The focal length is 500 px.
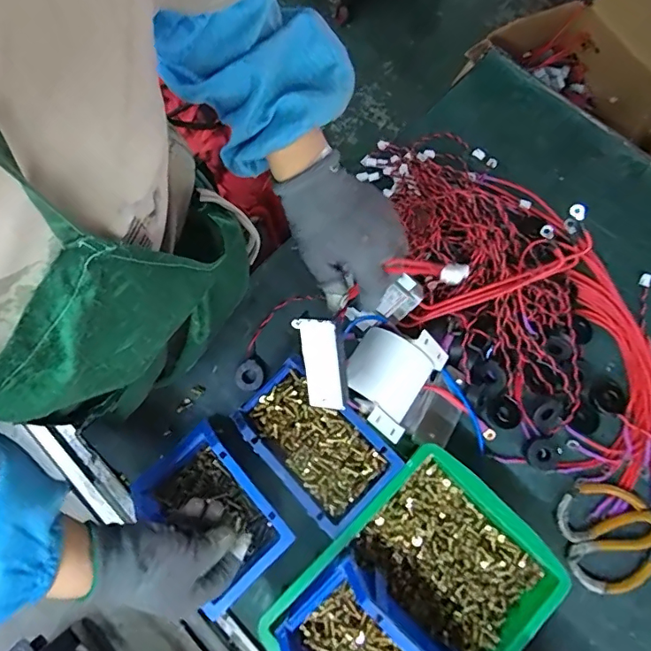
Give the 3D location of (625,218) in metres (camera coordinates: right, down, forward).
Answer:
(0.400, -0.147, 0.685)

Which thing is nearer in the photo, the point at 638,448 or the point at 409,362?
the point at 409,362

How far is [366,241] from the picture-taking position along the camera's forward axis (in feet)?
1.28

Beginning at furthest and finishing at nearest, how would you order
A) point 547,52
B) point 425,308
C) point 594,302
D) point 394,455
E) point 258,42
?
point 547,52 → point 594,302 → point 425,308 → point 394,455 → point 258,42

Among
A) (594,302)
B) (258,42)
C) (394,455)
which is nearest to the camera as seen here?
(258,42)

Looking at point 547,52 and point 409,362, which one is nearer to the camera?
point 409,362

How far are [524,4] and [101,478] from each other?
77.42 inches

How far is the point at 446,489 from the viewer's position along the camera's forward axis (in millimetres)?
543

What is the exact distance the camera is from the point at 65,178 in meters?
0.19

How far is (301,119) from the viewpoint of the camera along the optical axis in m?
0.34

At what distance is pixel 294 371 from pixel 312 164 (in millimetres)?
254

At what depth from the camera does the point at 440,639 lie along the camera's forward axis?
0.50 meters

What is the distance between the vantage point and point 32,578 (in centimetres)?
34.2

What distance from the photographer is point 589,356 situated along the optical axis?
0.62 m

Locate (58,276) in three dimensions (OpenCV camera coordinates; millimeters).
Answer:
(-115, -21, 204)

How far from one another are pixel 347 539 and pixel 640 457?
0.35 meters

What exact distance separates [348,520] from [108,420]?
0.29 m

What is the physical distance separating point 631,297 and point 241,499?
54.6 centimetres

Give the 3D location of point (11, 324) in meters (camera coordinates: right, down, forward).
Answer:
(-0.143, -0.001, 0.216)

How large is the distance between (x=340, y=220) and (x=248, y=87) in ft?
0.40

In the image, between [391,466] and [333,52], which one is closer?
[333,52]

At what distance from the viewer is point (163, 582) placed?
1.340 feet

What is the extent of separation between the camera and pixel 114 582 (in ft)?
1.27
